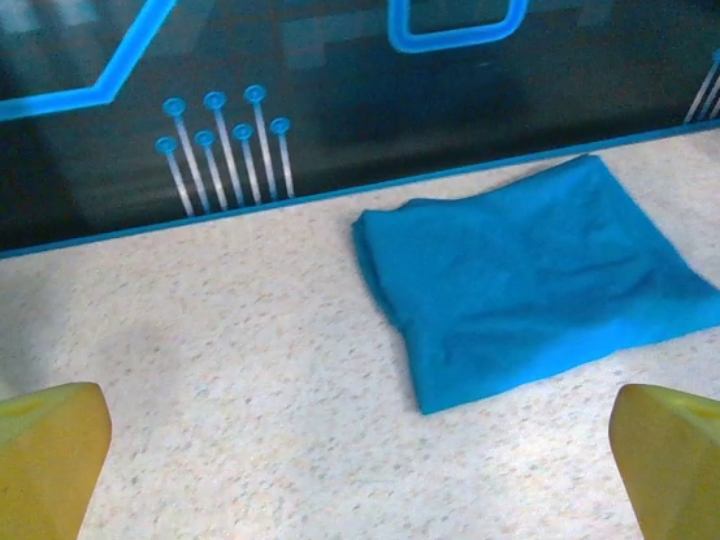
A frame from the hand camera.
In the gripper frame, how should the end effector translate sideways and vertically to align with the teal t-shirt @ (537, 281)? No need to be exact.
0.16 metres right, then 0.17 metres down

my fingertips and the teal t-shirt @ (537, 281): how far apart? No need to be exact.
0.39 metres

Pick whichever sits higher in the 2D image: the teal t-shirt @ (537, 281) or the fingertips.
the teal t-shirt @ (537, 281)

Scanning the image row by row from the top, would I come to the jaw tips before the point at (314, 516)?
yes

